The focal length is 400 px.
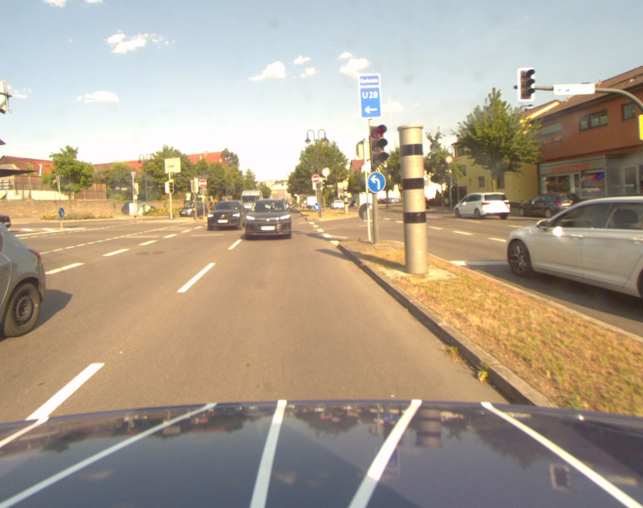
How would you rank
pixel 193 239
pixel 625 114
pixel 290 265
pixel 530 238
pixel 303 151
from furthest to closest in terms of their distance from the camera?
pixel 303 151
pixel 625 114
pixel 193 239
pixel 290 265
pixel 530 238

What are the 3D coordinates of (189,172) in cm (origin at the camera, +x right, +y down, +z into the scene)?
(-1592, -972, 4543)

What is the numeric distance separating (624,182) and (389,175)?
36691 mm

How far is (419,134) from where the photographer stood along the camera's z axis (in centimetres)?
694

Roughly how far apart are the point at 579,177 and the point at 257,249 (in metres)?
25.9

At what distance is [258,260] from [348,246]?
3.02 meters

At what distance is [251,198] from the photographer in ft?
121

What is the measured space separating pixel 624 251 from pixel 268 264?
7069 millimetres

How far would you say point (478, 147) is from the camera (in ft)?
97.6

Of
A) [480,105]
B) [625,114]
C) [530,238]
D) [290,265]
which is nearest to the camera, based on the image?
[530,238]

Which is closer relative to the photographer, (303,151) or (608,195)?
(608,195)

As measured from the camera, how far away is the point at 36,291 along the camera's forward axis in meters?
4.74

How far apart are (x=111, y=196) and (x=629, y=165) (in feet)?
200

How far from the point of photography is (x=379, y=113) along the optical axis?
36.7 ft

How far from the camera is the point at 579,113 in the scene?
87.3ft

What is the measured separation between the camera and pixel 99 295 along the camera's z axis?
7072 millimetres

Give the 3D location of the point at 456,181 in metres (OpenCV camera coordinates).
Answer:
(12.54, -6.98, 38.28)

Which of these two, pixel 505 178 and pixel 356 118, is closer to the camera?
pixel 356 118

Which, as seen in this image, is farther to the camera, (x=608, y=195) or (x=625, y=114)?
(x=608, y=195)

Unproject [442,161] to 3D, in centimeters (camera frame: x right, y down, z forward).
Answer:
(1115, -883, 3787)

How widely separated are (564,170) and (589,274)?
1090 inches

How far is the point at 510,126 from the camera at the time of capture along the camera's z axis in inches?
1053

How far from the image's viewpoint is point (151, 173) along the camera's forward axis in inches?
1724
